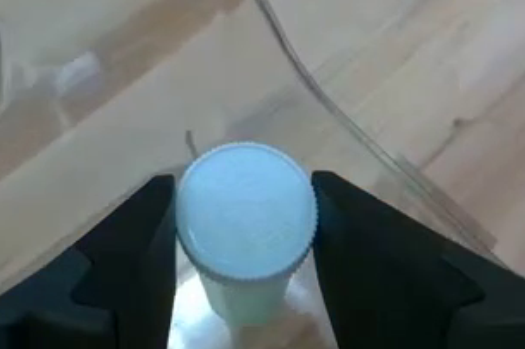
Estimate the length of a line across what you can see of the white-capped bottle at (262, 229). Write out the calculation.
True size ≈ 2.3 cm
Edges: (182, 249), (317, 217)
Size in the image = sqrt((317 - 182)^2 + (249 - 217)^2) = 139 px
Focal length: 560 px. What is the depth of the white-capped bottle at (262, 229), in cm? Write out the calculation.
Distance = focal length * true size / size in the image = 560 * 2.3 / 139 = 9.3 cm
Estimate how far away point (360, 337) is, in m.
0.081
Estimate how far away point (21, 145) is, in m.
0.220
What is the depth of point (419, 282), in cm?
6.3
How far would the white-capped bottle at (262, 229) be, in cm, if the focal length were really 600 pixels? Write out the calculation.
Distance = focal length * true size / size in the image = 600 * 2.3 / 139 = 9.9 cm
